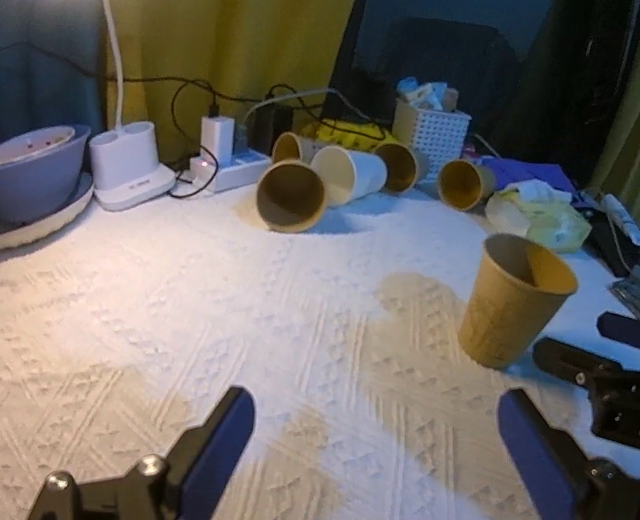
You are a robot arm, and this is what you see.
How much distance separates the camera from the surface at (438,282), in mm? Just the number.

320

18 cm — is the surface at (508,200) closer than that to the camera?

no

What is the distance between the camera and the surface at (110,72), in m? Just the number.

0.335

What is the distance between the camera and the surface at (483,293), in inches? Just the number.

8.5

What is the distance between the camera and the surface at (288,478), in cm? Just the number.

15.8

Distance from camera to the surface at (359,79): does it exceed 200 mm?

yes

